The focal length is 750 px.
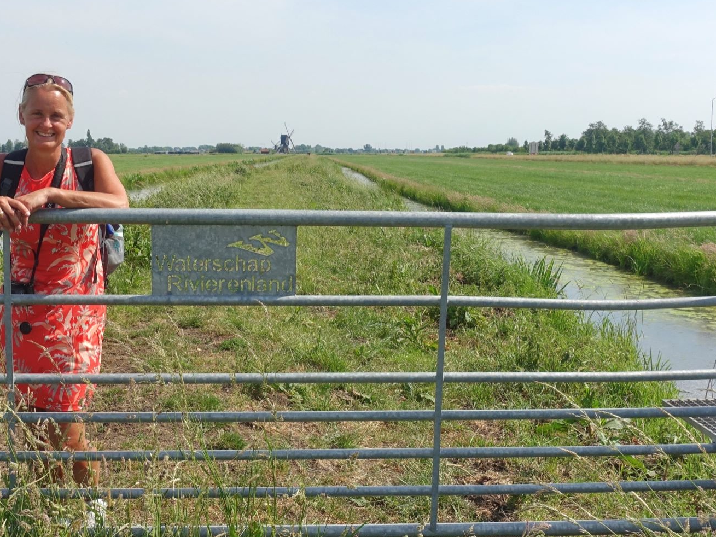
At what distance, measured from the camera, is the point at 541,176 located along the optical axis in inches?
2297

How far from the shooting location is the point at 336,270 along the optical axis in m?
11.7

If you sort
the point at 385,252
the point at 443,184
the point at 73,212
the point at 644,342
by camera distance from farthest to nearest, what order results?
the point at 443,184
the point at 385,252
the point at 644,342
the point at 73,212

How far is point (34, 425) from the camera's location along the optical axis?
277cm

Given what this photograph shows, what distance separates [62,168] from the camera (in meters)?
2.91

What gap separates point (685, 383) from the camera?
7848 mm

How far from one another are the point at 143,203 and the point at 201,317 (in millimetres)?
12035

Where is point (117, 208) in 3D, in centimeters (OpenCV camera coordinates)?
(-93, -23, 280)

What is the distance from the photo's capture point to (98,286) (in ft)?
9.93

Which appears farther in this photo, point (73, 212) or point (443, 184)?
point (443, 184)

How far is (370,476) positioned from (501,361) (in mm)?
3083

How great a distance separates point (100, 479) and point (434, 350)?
15.9 ft

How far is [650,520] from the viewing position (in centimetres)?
297

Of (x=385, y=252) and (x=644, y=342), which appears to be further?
(x=385, y=252)

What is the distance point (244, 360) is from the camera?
697 cm

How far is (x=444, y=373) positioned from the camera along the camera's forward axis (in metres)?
2.89

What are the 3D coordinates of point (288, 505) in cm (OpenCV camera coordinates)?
(-27, 89, 282)

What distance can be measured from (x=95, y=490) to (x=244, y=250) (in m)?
0.97

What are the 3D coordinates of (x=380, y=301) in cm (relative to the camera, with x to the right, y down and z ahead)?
(8, 12, 279)

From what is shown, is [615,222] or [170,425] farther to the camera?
[170,425]

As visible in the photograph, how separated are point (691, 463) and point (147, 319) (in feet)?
18.8

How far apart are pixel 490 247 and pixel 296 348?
29.1 feet

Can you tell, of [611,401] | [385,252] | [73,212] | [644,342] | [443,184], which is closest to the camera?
[73,212]
